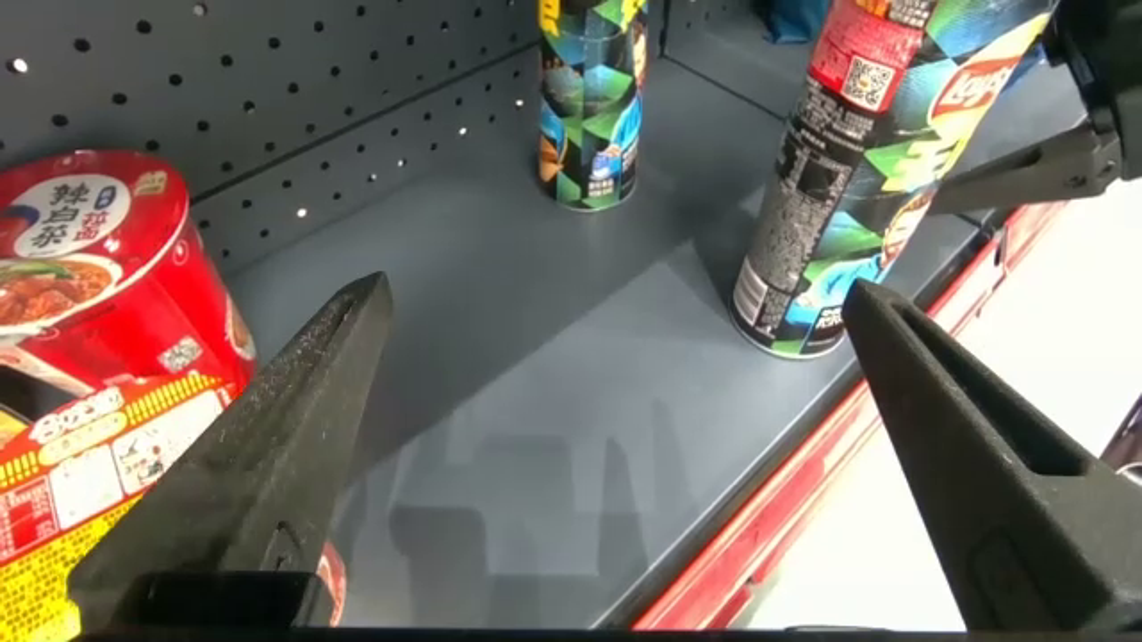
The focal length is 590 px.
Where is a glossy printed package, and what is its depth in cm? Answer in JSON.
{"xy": [918, 59], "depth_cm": 19.1}
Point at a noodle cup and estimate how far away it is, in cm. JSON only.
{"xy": [116, 305], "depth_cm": 21.4}
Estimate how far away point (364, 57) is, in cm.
32.8
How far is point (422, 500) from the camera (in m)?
0.270
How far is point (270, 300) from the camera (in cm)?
33.9
